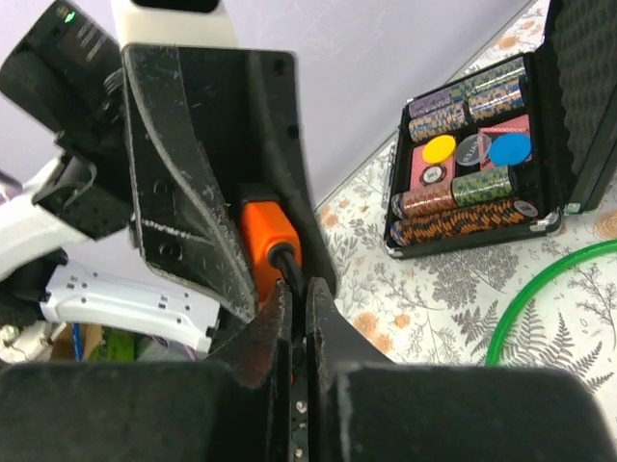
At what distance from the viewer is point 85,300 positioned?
18.34 inches

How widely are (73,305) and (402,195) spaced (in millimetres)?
429

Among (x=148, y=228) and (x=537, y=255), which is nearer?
(x=148, y=228)

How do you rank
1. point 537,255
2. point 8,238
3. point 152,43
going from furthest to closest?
point 537,255, point 8,238, point 152,43

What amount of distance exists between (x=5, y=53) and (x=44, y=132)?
0.11 m

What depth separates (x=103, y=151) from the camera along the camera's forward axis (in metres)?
0.28

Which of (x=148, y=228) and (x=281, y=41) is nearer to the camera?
(x=148, y=228)

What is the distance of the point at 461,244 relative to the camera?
501 mm

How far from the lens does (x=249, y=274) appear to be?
15.1 cm

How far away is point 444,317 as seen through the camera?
48.8cm

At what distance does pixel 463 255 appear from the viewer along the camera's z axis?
0.52 m

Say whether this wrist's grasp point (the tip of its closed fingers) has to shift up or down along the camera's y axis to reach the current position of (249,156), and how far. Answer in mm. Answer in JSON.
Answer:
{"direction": "up", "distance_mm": 58}

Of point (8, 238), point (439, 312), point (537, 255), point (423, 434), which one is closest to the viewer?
point (423, 434)

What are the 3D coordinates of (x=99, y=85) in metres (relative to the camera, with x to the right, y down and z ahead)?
(-0.120, -0.084, 0.238)

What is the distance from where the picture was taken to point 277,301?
0.12m

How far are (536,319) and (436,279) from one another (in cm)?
12.7

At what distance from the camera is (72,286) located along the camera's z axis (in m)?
0.47

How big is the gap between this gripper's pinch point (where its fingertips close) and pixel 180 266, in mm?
71

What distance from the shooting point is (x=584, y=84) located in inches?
16.43

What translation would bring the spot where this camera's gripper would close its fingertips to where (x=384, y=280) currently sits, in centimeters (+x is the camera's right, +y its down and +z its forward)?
(10.7, 4.8, 42.5)

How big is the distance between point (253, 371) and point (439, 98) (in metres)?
0.65

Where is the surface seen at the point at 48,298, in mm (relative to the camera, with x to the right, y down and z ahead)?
(-288, 75, 454)

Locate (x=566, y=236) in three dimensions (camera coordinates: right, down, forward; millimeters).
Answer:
(277, 6, 448)

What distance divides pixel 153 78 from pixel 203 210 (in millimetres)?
60

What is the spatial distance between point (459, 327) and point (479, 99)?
0.32 metres

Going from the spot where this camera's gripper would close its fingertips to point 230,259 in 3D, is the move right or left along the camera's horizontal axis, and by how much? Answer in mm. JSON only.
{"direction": "left", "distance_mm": 26}

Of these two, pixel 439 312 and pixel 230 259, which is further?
pixel 439 312
